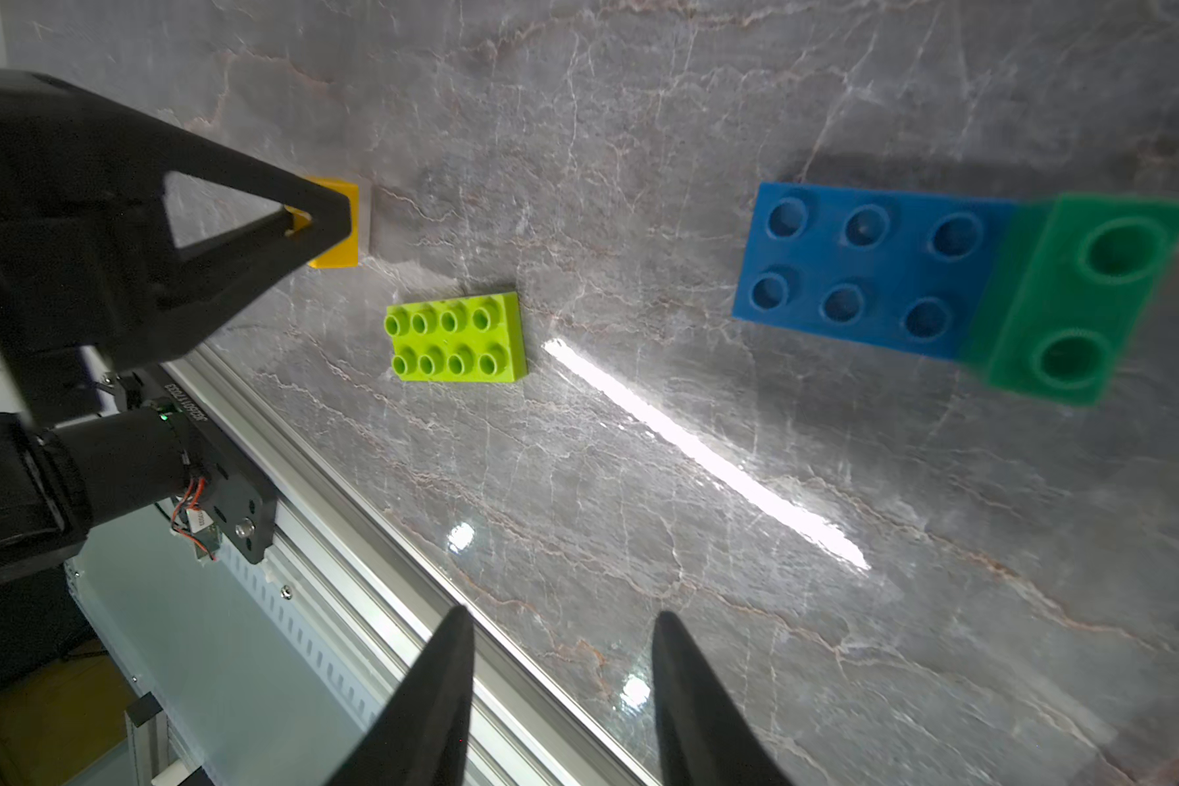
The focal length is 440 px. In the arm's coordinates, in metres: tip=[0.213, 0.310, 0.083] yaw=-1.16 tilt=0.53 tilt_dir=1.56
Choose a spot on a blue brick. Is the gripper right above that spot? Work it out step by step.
Blue brick: at (873, 274)
Where the gripper would land: (662, 485)
Offset right in the image: about 0.050 m
Offset up in the image: about 0.070 m
Image right, in the arm's axes = (cos(yaw), sin(yaw)) = (cos(-1.16), sin(-1.16)) = (0.399, -0.917)
Image up, in the arm's axes = (-sin(yaw), cos(yaw)) = (0.917, 0.399)
Move = offset right * image right + offset up * image up = 0.050 * (0.399, -0.917) + 0.070 * (0.917, 0.399) = (0.084, -0.018) m
Goal = tip + move = (0.213, 0.310) + (0.084, -0.018) = (0.297, 0.292) m
Distance to move = sqrt(0.084^2 + (-0.018)^2) = 0.086 m
Lined up (within 0.02 m)? 0.086 >= 0.02, so no
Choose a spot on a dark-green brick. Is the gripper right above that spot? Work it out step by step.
Dark-green brick: at (1079, 301)
Where the gripper would land: (662, 485)
Offset right in the image: about 0.077 m
Offset up in the image: about 0.067 m
Image right, in the arm's axes = (cos(yaw), sin(yaw)) = (cos(-1.16), sin(-1.16)) = (0.399, -0.917)
Image up, in the arm's axes = (-sin(yaw), cos(yaw)) = (0.917, 0.399)
Move = offset right * image right + offset up * image up = 0.077 * (0.399, -0.917) + 0.067 * (0.917, 0.399) = (0.092, -0.044) m
Goal = tip + move = (0.213, 0.310) + (0.092, -0.044) = (0.305, 0.266) m
Distance to move = sqrt(0.092^2 + (-0.044)^2) = 0.102 m
Lined up (within 0.02 m)? 0.102 >= 0.02, so no
